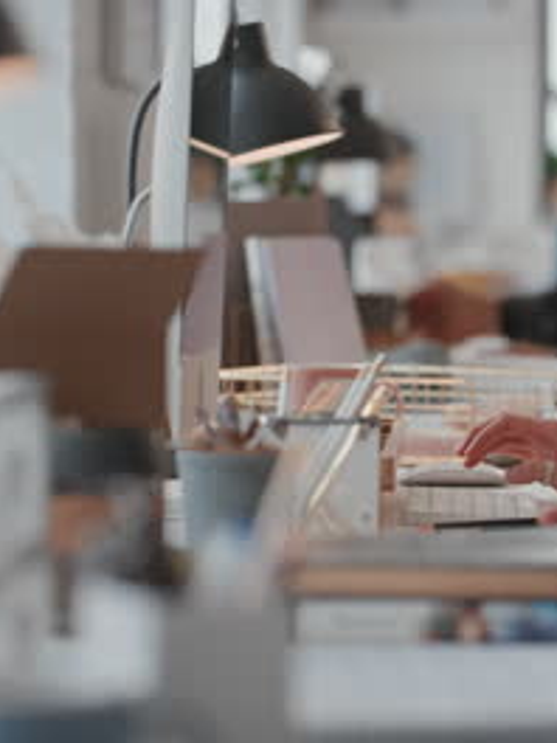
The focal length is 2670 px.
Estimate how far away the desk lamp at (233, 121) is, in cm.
245.0
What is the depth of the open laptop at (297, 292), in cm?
284.2
